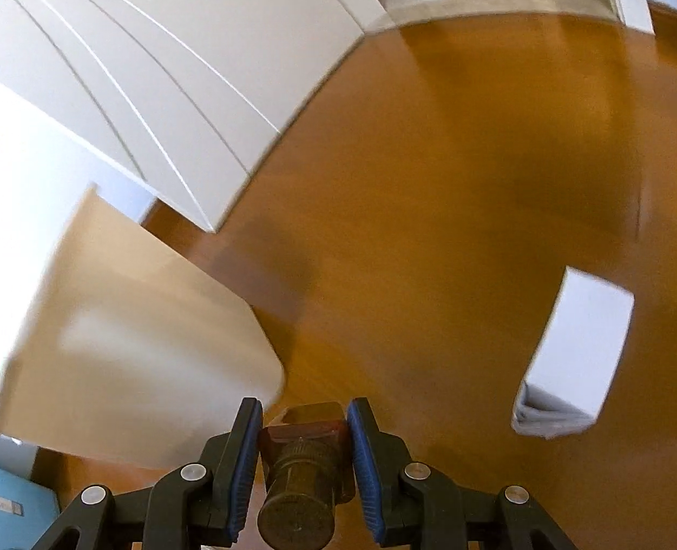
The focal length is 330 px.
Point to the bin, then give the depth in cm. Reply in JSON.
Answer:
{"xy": [132, 332], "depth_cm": 20.9}

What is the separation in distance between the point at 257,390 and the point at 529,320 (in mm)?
267

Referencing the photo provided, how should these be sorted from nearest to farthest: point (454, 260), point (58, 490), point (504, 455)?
point (504, 455), point (454, 260), point (58, 490)

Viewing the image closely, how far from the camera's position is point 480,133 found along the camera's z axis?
0.397 m

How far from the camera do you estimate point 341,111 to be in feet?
2.026

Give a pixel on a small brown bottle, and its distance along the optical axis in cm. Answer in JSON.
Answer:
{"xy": [300, 473], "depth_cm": 7.9}

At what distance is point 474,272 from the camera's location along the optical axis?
309 millimetres

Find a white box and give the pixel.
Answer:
(577, 349)

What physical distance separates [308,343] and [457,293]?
17.0 cm

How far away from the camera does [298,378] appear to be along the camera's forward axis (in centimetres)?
34.8

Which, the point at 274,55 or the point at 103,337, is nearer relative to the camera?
the point at 103,337

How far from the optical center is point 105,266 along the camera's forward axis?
0.202 m

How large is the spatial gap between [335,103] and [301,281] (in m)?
0.443

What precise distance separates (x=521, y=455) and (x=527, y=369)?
6.9 centimetres

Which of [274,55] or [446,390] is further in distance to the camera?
[274,55]

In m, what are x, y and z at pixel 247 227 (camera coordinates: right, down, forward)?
(-0.155, -0.083, 0.564)

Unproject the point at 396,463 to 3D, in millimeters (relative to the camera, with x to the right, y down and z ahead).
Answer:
(16, 48, 77)

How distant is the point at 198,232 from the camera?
0.671 m

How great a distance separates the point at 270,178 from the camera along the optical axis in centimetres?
61.5

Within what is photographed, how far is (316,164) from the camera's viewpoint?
0.555 m
